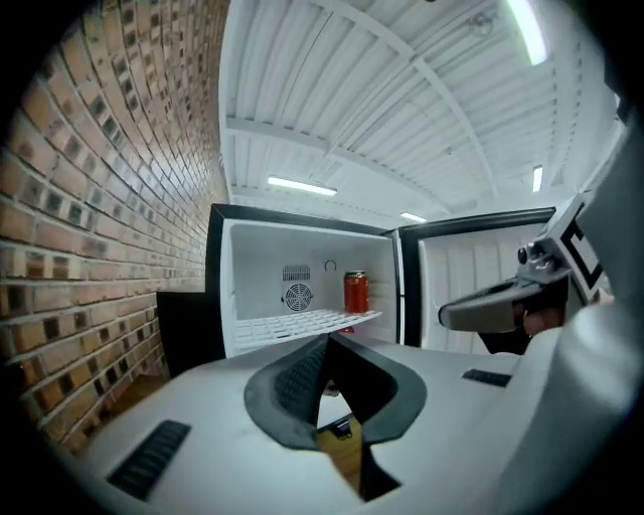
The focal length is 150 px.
(1) Along the viewing direction, how far away is the red can @ (354, 291)?
Solution: Approx. 0.38 m
(2) Estimate the camera's range to the point at (322, 117).
Solution: Approx. 1.34 m
(3) Camera-to-point at (218, 148) range?
Solution: Approx. 1.12 m
(4) distance from camera to the point at (391, 149)?
Solution: Approx. 1.79 m
(5) How far does the point at (376, 119) lie from the point of view of this shot?
Solution: Approx. 1.32 m
(6) The point at (433, 204) is how far from the camera?
Solution: Approx. 3.28 m
(7) How far from the camera would you say the point at (352, 126) is?
Solution: Approx. 1.45 m
